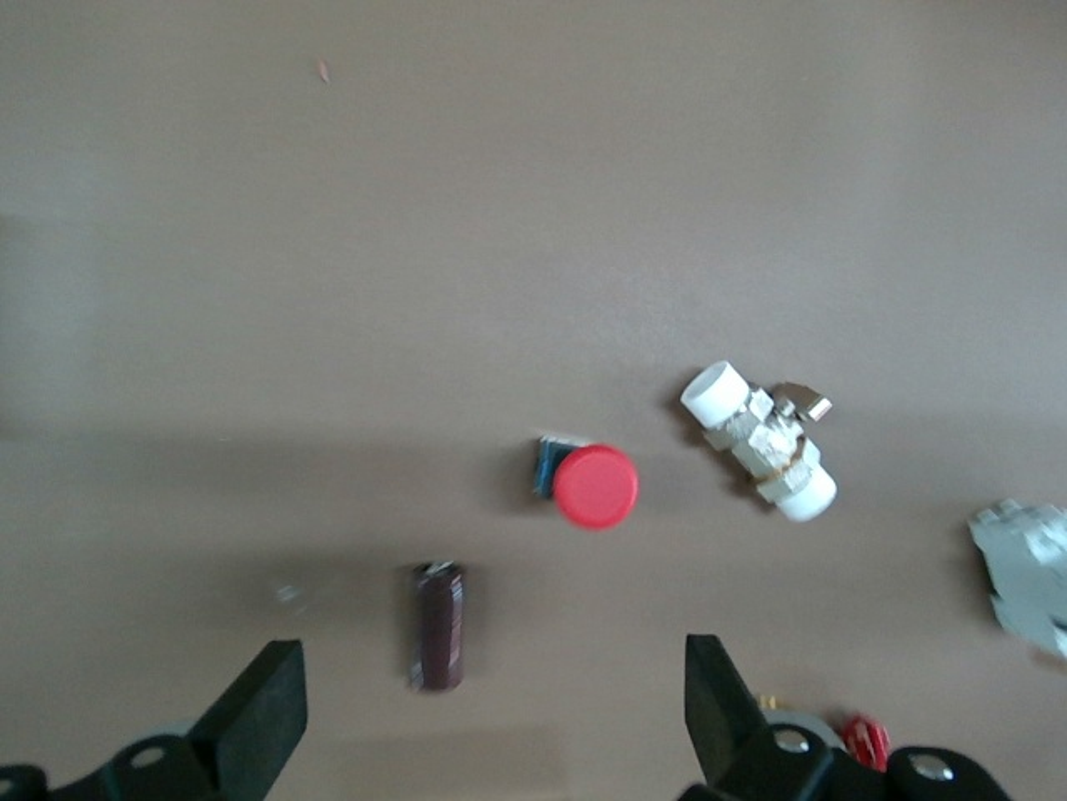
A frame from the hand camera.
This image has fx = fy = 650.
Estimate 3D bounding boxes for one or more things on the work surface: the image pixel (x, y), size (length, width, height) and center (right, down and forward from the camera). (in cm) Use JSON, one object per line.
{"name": "dark brown cylinder", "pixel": [439, 591], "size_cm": [6.8, 2.7, 2.1], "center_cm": [-5.1, 11.8, 34.2]}
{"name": "white metal valve", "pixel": [762, 431], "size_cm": [10.0, 5.7, 4.2], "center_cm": [12.8, 1.7, 35.6]}

